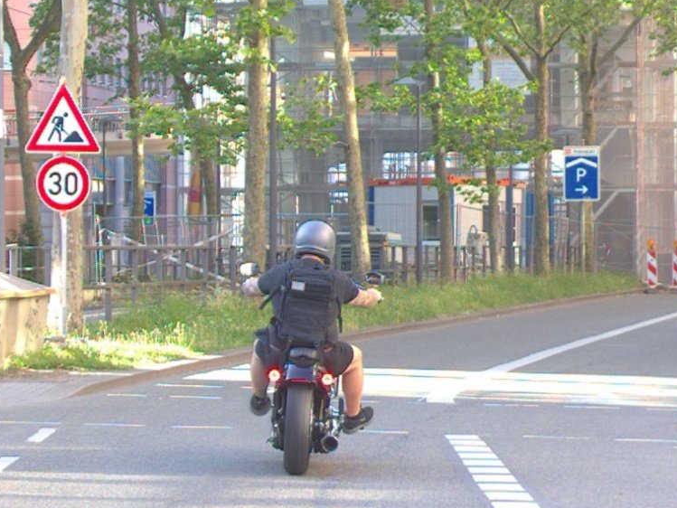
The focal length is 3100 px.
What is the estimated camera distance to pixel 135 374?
97.4ft

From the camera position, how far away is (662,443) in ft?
75.3

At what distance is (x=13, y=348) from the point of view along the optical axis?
97.8 feet

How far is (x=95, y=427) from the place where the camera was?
23588 millimetres

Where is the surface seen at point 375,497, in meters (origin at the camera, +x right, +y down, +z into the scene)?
(0.21, 1.38, 17.68)

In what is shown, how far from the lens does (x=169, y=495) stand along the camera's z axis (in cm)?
1760

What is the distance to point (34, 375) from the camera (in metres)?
29.7

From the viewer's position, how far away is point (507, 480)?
62.5 ft

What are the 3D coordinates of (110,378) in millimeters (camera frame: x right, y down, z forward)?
(-2149, 1161, 29195)

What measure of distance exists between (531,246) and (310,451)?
57635 mm

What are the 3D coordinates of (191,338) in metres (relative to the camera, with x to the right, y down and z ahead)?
(-1.74, 1.00, 36.55)

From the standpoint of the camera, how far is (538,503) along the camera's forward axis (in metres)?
17.4

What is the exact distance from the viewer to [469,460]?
20.9 m
